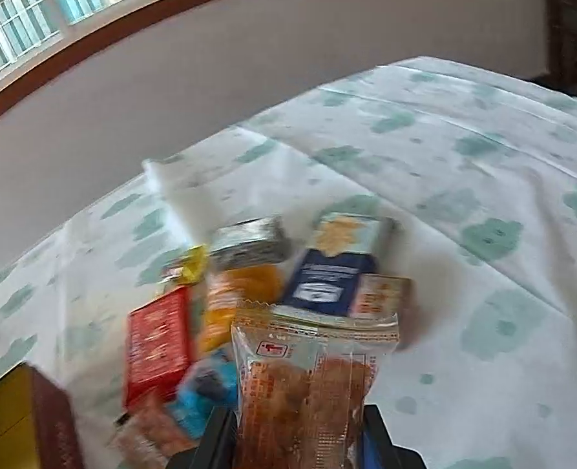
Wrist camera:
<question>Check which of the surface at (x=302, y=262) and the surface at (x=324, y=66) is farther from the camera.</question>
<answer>The surface at (x=324, y=66) is deeper.</answer>
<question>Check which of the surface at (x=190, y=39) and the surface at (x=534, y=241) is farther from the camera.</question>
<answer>The surface at (x=190, y=39) is deeper.</answer>
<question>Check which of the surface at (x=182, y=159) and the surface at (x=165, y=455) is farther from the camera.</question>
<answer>The surface at (x=182, y=159) is deeper.</answer>
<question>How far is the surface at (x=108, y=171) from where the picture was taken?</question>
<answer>Looks like 118.1 cm.</answer>
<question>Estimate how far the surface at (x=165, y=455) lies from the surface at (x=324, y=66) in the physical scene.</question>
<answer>138.6 cm or so.</answer>
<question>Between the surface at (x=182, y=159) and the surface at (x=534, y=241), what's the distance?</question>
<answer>Somewhere around 49.5 cm.</answer>
